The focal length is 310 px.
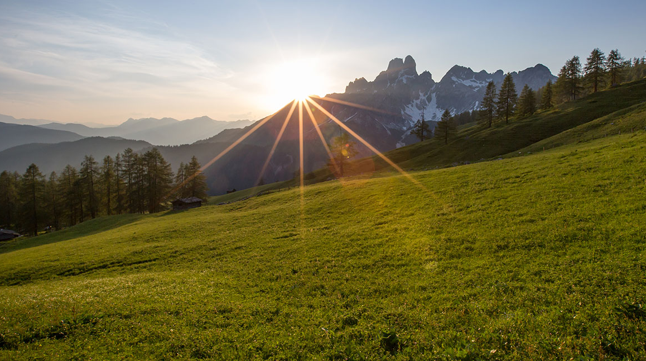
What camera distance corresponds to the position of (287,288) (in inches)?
629

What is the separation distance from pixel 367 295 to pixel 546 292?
712 cm

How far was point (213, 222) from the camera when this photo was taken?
40.1 meters

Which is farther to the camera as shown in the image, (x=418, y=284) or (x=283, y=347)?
(x=418, y=284)

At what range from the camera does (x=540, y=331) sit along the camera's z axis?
8.51 m

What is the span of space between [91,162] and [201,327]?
9157cm

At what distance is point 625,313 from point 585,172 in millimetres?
19490

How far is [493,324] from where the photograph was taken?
932 centimetres

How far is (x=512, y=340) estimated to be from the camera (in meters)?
8.41

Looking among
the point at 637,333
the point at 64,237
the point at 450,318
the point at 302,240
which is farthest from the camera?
the point at 64,237

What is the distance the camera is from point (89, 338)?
12125 millimetres

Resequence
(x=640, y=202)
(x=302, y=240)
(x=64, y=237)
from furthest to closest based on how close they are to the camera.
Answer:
1. (x=64, y=237)
2. (x=302, y=240)
3. (x=640, y=202)

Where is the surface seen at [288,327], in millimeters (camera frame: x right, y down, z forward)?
(-1157, 5435, 11660)

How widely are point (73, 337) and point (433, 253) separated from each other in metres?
15.9

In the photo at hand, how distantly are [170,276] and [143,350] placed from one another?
33.7 ft

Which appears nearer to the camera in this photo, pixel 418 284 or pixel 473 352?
pixel 473 352

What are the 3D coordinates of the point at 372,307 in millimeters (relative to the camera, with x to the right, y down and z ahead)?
(2121, 5168, 12404)

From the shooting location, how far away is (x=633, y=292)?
9.25 metres

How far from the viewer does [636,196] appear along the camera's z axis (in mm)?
16364

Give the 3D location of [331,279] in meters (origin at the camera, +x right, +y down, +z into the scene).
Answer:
(0.59, 5.16, 16.20)

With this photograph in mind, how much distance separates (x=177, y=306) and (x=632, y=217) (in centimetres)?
2298

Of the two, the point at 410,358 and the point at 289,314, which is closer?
the point at 410,358

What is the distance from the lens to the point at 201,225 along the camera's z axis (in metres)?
39.3
